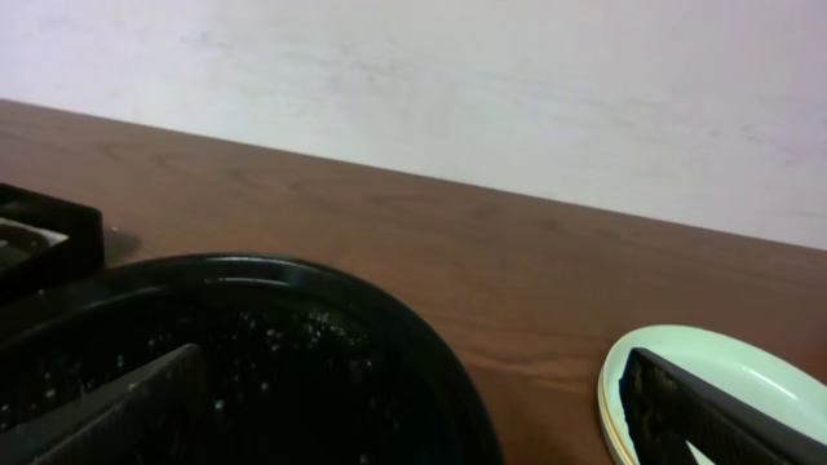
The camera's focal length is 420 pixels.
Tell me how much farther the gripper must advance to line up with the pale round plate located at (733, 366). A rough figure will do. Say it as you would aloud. seventeen centimetres
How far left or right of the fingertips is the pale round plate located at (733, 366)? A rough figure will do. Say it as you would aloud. twenty-four centimetres right
